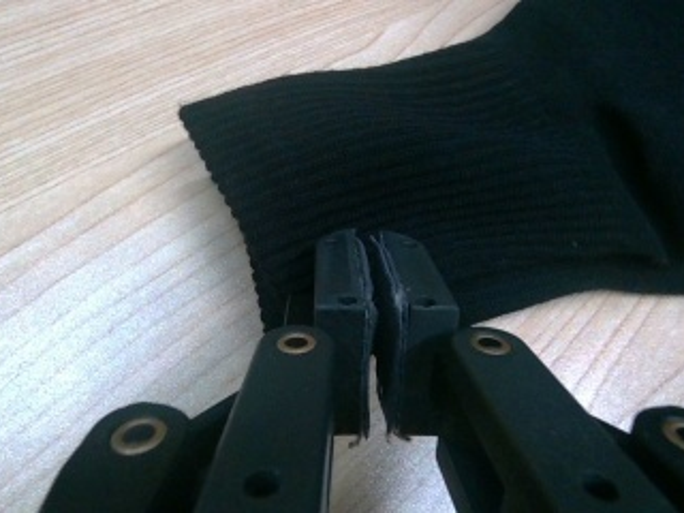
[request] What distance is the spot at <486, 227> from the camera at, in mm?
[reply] That's 116 mm.
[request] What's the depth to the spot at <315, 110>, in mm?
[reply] Around 113 mm.
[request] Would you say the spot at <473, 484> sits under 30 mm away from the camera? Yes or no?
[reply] No
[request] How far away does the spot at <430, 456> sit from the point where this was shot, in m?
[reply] Depth: 0.107 m.
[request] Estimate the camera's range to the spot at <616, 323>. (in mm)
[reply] Estimated at 128 mm.
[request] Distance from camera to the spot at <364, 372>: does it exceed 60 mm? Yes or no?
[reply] Yes
